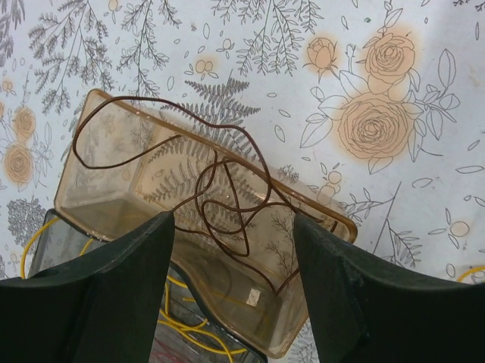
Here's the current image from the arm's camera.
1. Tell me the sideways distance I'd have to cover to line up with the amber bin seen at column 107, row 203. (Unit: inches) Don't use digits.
Left: four inches.
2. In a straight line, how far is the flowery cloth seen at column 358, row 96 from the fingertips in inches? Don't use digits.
Four inches.
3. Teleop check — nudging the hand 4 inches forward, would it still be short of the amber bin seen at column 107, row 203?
No.
